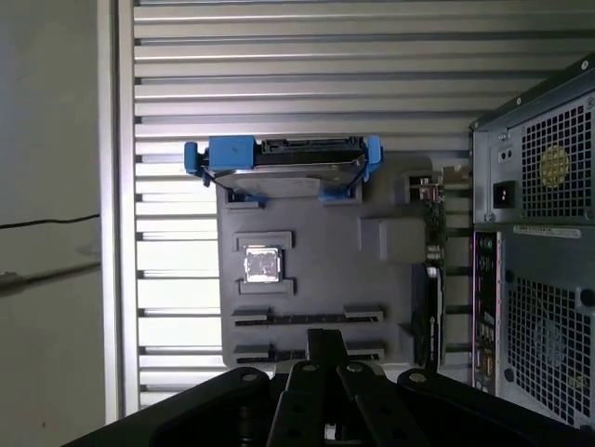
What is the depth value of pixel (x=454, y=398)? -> ~9.6 centimetres
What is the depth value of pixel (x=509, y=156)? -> ~32.5 centimetres
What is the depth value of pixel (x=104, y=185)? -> ~37.4 centimetres
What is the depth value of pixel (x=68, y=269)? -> ~60.6 centimetres
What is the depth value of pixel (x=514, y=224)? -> ~29.6 centimetres
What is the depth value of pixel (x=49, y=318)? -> ~121.6 centimetres
